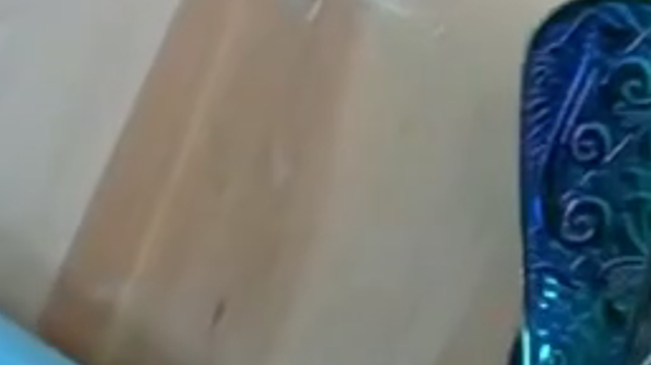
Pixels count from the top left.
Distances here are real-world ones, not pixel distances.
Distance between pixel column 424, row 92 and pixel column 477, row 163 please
11mm
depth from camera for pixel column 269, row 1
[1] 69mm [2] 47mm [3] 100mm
[3] 100mm
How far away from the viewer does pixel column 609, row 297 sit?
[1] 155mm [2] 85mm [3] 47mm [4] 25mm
[2] 85mm
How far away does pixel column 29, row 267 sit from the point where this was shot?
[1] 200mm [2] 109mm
[2] 109mm
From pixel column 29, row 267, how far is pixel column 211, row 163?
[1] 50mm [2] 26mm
[2] 26mm
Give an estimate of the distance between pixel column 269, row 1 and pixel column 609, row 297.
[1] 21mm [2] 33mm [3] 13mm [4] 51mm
[4] 51mm
